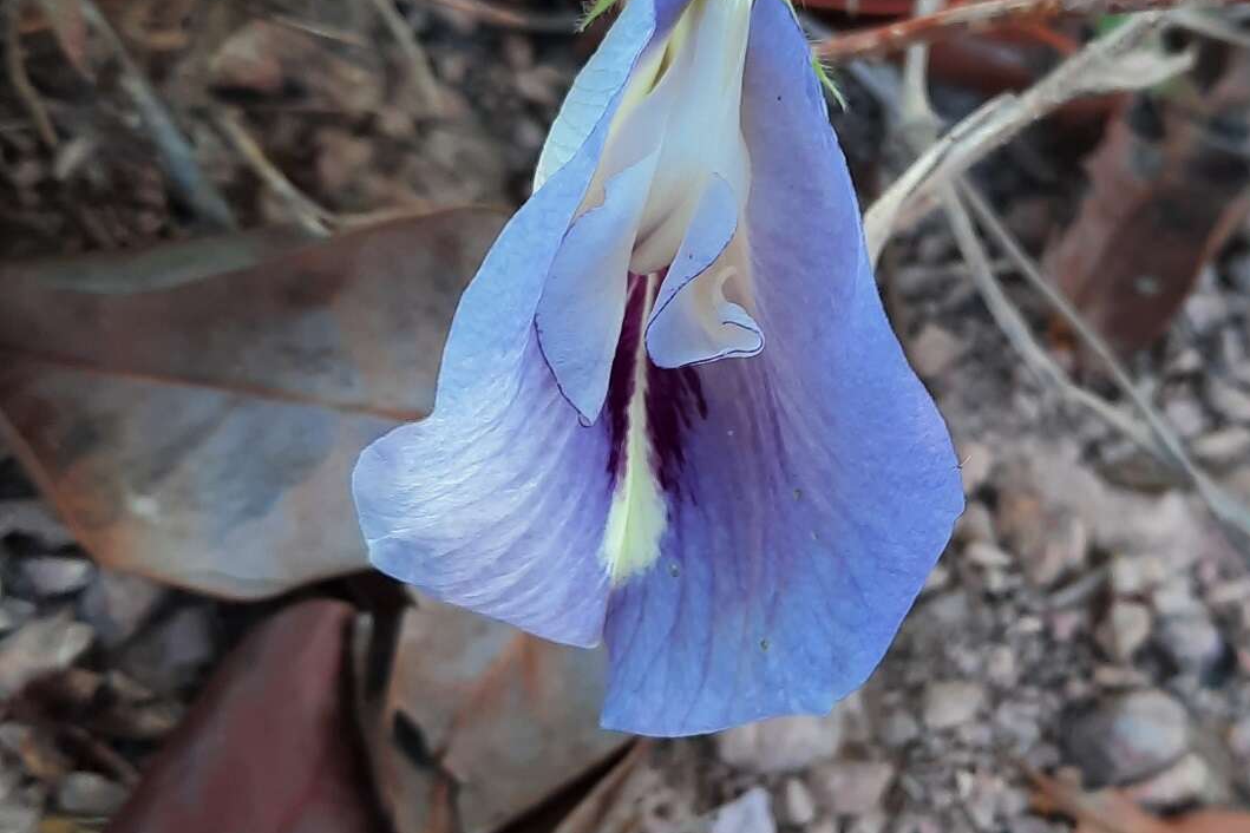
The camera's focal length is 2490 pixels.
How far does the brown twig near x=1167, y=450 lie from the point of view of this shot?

roughly 20.9 cm

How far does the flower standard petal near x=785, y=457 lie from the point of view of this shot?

roughly 16.3 cm

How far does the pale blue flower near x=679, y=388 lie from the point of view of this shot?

roughly 16.9 cm

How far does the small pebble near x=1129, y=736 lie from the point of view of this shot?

roughly 20.7 cm

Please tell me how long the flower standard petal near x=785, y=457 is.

roughly 4.5 cm

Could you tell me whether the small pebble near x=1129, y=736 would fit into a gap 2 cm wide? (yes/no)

yes

